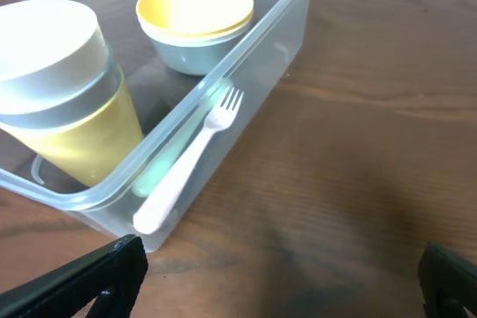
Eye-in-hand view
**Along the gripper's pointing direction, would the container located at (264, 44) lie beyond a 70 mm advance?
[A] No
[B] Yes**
B

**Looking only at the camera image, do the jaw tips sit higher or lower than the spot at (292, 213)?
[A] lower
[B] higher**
A

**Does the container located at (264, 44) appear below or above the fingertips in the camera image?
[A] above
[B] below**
A

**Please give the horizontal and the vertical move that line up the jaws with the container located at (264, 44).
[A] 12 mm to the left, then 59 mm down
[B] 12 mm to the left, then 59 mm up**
B

